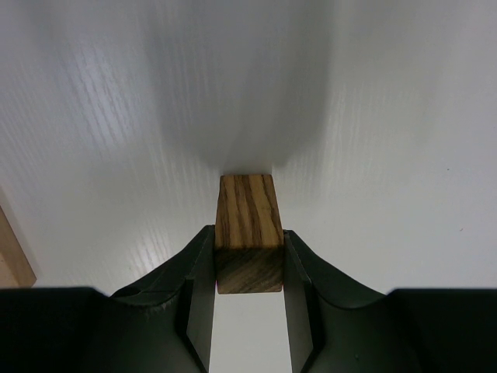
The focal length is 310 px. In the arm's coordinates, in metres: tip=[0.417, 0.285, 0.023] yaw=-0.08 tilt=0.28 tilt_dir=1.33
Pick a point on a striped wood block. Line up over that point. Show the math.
Striped wood block: at (248, 214)
Going straight down, the gripper lands at: (248, 234)
Offset right in the image: about 0.000 m
Offset up in the image: about 0.011 m
Image right, in the arm's axes = (cos(yaw), sin(yaw)) = (cos(-0.08), sin(-0.08)) = (0.997, -0.080)
Image up, in the arm's axes = (-sin(yaw), cos(yaw)) = (0.080, 0.997)
Move = offset right * image right + offset up * image up = 0.000 * (0.997, -0.080) + 0.011 * (0.080, 0.997) = (0.001, 0.011) m
Target = tip + move = (0.417, 0.285) + (0.001, 0.011) = (0.418, 0.296) m
Length of the move = sqrt(0.001^2 + 0.011^2) = 0.011 m
Lined up before the move (within 0.02 m)? 0.011 < 0.02, so yes
